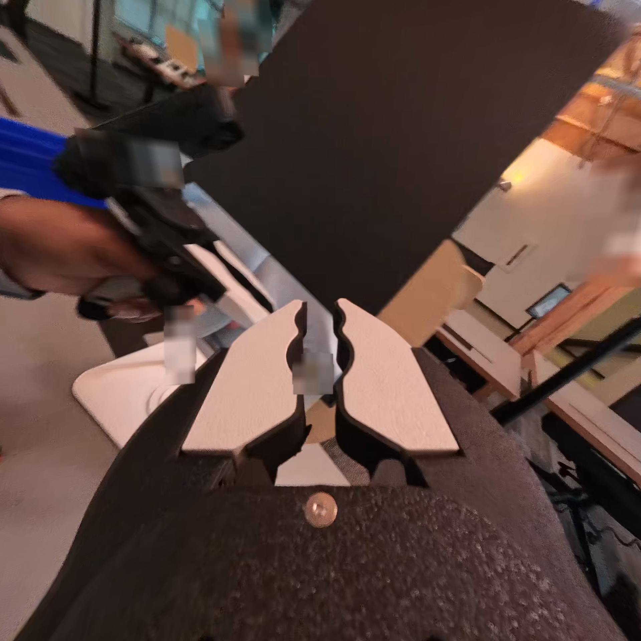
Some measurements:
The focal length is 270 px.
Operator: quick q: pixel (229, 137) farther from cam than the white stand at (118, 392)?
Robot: no
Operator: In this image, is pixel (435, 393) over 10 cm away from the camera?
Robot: no
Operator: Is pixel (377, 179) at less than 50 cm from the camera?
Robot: yes
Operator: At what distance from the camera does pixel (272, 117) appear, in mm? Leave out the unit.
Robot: 292
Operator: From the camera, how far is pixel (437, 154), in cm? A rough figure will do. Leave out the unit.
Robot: 24
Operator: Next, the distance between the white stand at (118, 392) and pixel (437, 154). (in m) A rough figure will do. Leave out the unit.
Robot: 0.46
